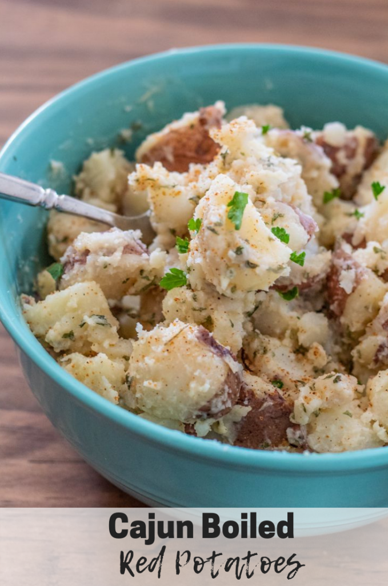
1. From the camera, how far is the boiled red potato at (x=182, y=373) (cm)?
38.5 centimeters
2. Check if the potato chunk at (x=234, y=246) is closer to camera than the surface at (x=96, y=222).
yes
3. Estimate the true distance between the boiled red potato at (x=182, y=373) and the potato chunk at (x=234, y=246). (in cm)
5.2 centimeters
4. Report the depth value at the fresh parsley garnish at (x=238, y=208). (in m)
0.391 meters
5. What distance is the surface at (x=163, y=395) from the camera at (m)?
0.386 meters
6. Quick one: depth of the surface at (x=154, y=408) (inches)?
15.4 inches
